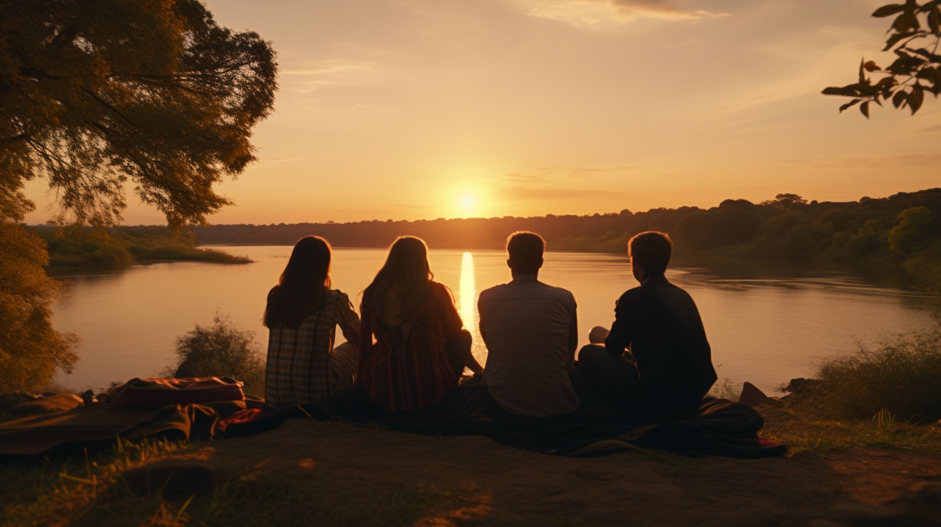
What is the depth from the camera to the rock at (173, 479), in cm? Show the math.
Opposite edges: (126, 484), (213, 473)
Actual size parallel to the image plane ≈ 34.7 cm
Apparent size = √((213 - 126)² + (484 - 473)²) = 88 px
Focal length ≈ 610 px
Distance from the camera = focal length · actual size / apparent size = 610 · 34.7 / 88 = 240.5 cm
